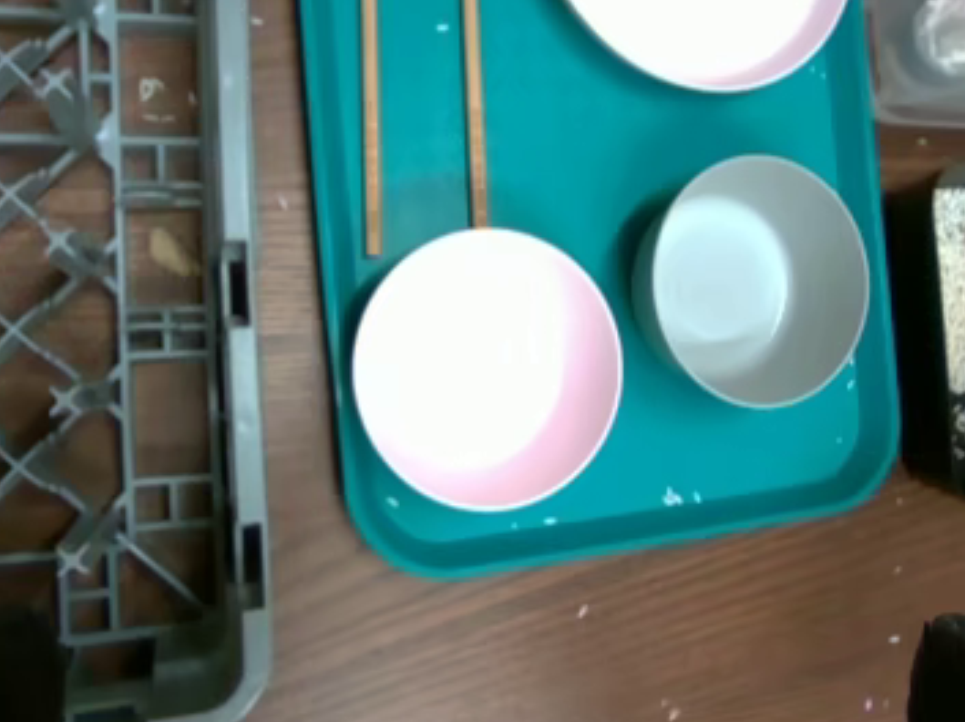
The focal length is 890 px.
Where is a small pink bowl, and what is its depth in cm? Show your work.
Pixel: (490, 340)
Opposite edges: (487, 231), (487, 510)
Size in the image = 510 − 231 = 279 px
Physical size ≈ 12.0 cm
Distance = focal length × physical size / size in the image = 890 × 12.0 / 279 = 38.3 cm
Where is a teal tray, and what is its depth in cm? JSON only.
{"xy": [709, 469], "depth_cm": 46.3}
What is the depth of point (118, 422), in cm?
37.3
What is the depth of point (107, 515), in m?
0.362
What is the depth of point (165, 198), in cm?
37.8
